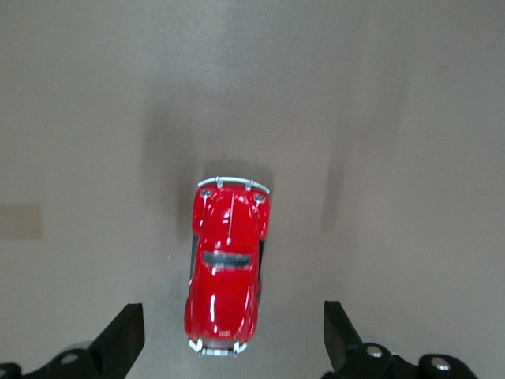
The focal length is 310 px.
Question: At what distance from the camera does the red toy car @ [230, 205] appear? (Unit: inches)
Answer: ~6.6 in

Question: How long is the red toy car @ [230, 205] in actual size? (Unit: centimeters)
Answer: ~11.1 cm

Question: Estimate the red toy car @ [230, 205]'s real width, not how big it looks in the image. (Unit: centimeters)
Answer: ~3.9 cm

